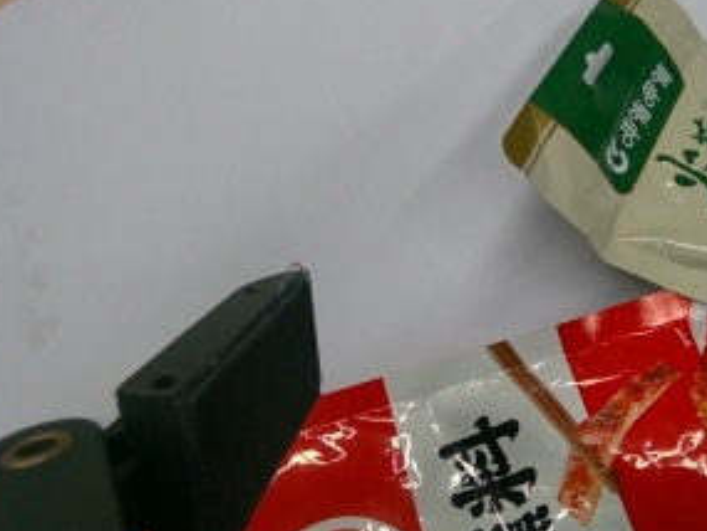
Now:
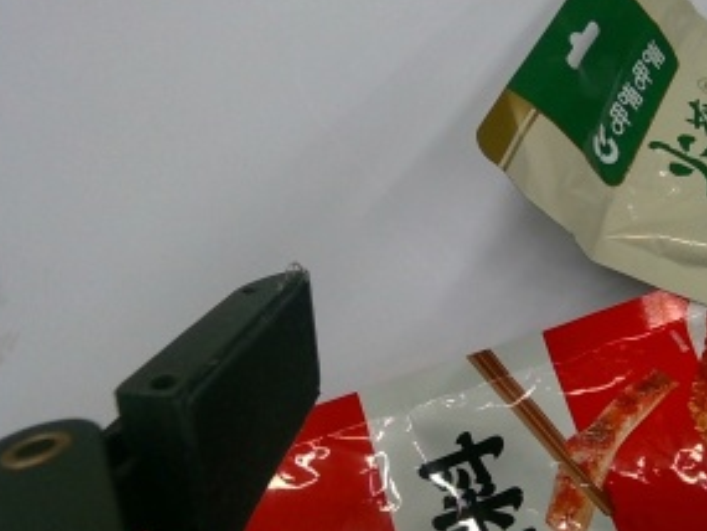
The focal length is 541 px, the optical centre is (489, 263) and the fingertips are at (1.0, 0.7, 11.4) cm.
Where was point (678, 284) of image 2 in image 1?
[682, 284]
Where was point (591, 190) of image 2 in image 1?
[604, 196]
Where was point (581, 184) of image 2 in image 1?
[595, 191]
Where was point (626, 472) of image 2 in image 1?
[633, 454]
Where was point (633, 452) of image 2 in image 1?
[640, 436]
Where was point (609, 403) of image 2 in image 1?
[617, 391]
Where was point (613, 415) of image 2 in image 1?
[622, 402]
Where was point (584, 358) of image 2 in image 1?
[594, 350]
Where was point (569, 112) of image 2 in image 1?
[584, 125]
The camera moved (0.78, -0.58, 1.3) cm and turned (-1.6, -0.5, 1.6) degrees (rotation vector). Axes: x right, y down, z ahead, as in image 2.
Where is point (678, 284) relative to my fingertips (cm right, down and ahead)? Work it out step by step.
Same point in image 1: (682, 284)
Lens distortion: small
Without the rotation = (682, 284) rotated by (1.6, 0.5, -1.6) degrees = (688, 263)
Shift in y = 263 - 284 = -21 px
Pixels from centre = 263 - 263 = 0 px
Depth = (focal length * move down - pixels from centre * move ahead) / shift = (541 * (-0.58) - 0 * 1.3) / (-21) = (-313.78 - 0) / (-21) = -313.78 / (-21) = 14.9 cm
Right of the camera = (x - centre x) * depth / focal length = (678 - 489) * 14.9 / 541 = 5.2 cm
Down from the camera = (y - centre y) * depth / focal length = (284 - 263) * 14.9 / 541 = 0.6 cm
From the fingertips = (right, down, depth) - fingertips = (5.2, 0.6, 14.9) - (1.0, 0.7, 11.4) = (4.2, -0.1, 3.5) cm
Is that point where the fingertips would close? no
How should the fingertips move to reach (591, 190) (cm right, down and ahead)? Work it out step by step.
Same point in image 1: (604, 196)
Lens distortion: small
Without the rotation = (604, 196) rotated by (1.6, 0.5, -1.6) degrees = (607, 177)
Shift in x = 607 - 591 = 16 px
Pixels from centre = 607 - 489 = 118 px
Depth = (focal length * move right - pixels from centre * move ahead) / shift = (541 * 0.78 - 118 * 1.3) / 16 = (421.98 - 153.4) / 16 = 268.58 / 16 = 16.8 cm
Right of the camera = (x - centre x) * depth / focal length = (591 - 489) * 16.8 / 541 = 3.2 cm
Down from the camera = (y - centre y) * depth / focal length = (190 - 263) * 16.8 / 541 = -2.3 cm
From the fingertips = (right, down, depth) - fingertips = (3.2, -2.3, 16.8) - (1.0, 0.7, 11.4) = (2.2, -3.0, 5.4) cm
Is that point where the fingertips would close? no
